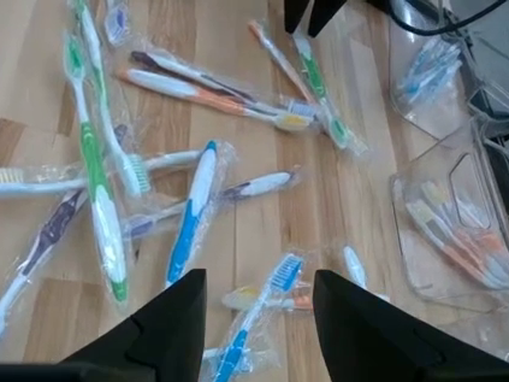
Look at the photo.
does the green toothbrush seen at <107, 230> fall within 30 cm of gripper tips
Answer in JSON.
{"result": true}
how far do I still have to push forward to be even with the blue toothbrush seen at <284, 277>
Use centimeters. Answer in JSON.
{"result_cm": 15.4}
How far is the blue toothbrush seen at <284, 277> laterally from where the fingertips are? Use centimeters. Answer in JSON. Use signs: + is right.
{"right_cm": 3.3}
